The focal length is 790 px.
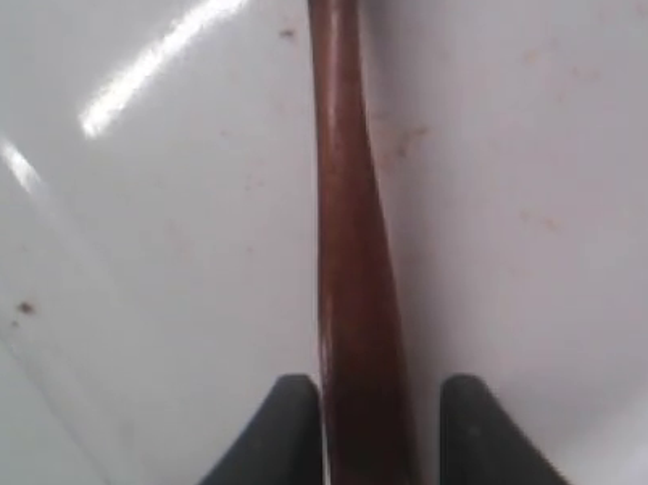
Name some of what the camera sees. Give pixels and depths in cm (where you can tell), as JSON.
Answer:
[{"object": "spoon", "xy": [347, 198]}, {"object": "white tray", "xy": [629, 102], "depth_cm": 13.1}]

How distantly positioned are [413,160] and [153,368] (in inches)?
2.46

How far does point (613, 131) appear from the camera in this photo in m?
0.132

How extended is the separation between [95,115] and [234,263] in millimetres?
39

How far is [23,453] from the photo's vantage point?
0.159m

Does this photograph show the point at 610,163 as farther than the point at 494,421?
Yes

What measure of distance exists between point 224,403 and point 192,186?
0.134ft

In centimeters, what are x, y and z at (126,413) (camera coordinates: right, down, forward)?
(-3.7, 3.2, 15.3)

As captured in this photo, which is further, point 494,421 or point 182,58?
point 182,58

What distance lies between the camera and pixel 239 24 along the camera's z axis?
0.485 feet

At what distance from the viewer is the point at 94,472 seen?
0.509 feet

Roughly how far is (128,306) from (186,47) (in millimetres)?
50

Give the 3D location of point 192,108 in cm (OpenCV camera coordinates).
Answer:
(-2.4, -2.5, 15.0)

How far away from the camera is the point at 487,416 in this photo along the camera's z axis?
0.103m

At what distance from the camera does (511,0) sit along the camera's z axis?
0.136m

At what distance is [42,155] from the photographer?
6.21 inches

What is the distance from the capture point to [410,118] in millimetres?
139
